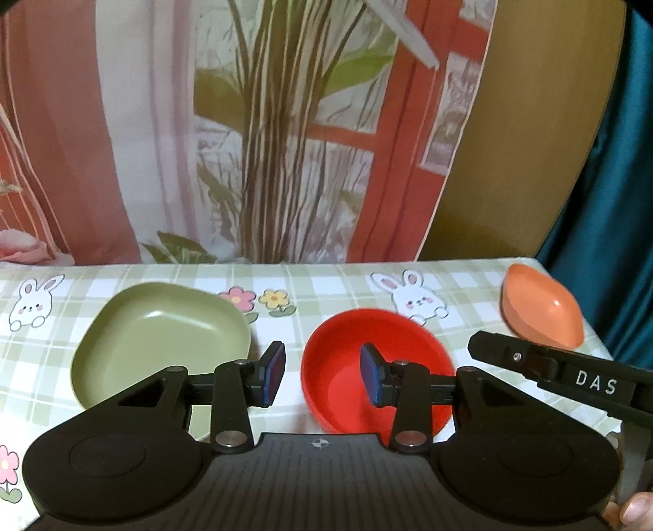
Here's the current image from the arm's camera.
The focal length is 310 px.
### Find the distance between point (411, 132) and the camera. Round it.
30 cm

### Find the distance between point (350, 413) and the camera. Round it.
22 cm

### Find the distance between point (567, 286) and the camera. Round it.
45 cm

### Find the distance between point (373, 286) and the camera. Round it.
35 cm

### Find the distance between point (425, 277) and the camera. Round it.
38 cm

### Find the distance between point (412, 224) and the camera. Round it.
39 cm

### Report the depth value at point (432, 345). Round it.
23 cm

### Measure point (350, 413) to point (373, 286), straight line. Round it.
17 cm

